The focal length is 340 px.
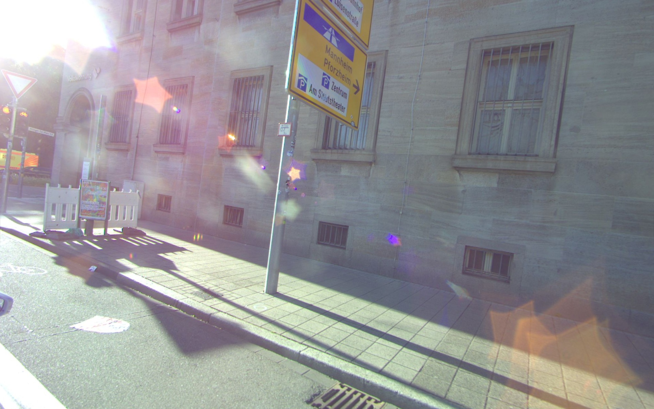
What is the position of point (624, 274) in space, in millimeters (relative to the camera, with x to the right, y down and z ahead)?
(4565, 907, 5187)

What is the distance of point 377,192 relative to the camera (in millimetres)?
7375

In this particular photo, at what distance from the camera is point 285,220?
5.13 metres

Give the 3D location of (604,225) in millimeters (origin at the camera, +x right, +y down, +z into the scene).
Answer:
(4391, 185, 5349)

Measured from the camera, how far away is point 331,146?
27.5 ft

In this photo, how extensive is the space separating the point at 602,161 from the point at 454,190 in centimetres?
228

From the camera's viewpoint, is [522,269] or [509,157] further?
[509,157]

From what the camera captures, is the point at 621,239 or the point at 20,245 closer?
the point at 621,239

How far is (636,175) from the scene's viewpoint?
517 cm

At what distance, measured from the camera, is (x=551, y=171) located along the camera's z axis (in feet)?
18.6

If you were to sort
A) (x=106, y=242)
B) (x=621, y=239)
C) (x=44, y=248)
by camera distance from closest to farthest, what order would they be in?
(x=621, y=239), (x=44, y=248), (x=106, y=242)

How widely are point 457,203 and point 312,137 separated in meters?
3.83

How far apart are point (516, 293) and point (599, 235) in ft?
5.06

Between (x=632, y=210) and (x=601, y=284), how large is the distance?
1.19m

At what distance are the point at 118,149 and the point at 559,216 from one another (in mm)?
14149

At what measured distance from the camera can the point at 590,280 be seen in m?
5.40

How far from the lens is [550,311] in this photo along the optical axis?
5.64m

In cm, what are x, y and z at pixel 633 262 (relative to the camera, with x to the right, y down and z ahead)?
(467, 72, 514)

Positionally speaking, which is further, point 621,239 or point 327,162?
point 327,162

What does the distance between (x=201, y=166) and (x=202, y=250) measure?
12.0 feet

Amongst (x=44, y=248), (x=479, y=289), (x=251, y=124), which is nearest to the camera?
(x=479, y=289)

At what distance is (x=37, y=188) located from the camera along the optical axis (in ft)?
76.4

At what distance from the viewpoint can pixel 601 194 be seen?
5.37 metres
